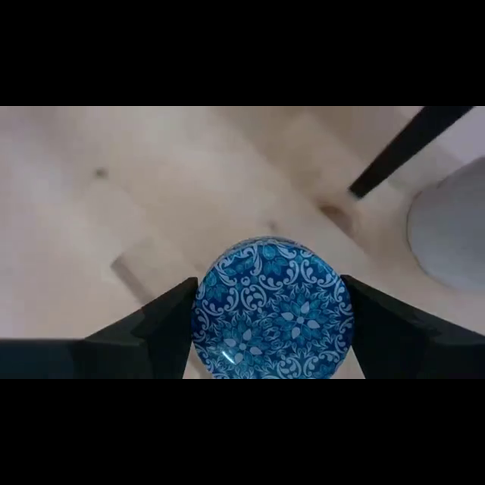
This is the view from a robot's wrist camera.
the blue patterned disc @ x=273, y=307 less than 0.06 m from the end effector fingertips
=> yes
